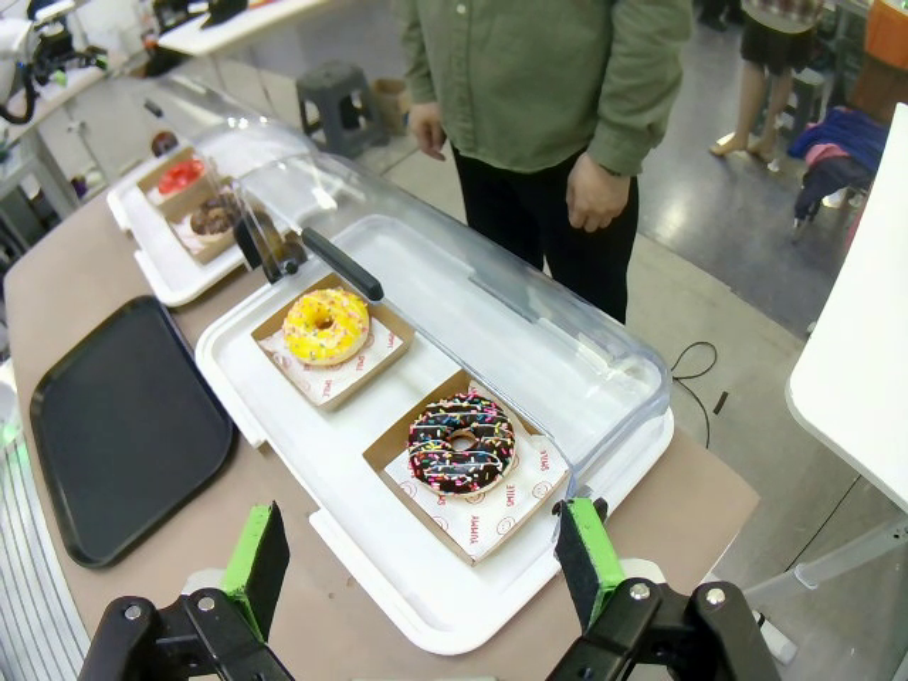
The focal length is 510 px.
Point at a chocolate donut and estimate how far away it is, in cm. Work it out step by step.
Pixel: (468, 417)
Edge pixels: (409, 443), (514, 443)
Size in the image = 514 - 409 = 105 px
Physical size ≈ 8.8 cm
Distance from the camera = focal length × physical size / size in the image = 510 × 8.8 / 105 = 42.7 cm
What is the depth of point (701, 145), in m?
2.029
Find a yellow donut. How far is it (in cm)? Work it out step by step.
Pixel: (327, 325)
Edge pixels: (284, 335), (369, 318)
Size in the image = √((369 - 284)² + (335 - 318)²) = 87 px
Physical size ≈ 9.3 cm
Distance from the camera = focal length × physical size / size in the image = 510 × 9.3 / 87 = 54.5 cm
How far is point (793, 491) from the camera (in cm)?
116.7
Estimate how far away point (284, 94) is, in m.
2.783
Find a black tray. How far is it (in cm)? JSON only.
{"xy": [134, 432], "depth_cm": 51.5}
